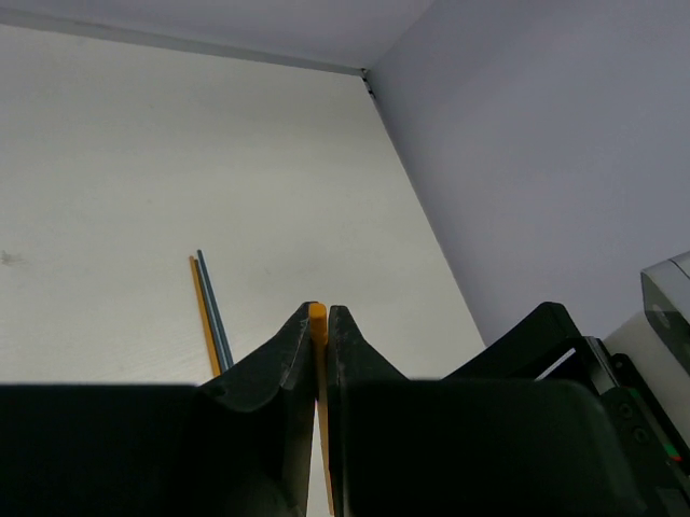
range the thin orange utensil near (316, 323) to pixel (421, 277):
23.6 inches
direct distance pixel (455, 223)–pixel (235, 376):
29.9 inches
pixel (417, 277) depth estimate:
27.5 inches
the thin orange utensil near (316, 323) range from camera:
4.7 inches
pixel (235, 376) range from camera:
3.3 inches
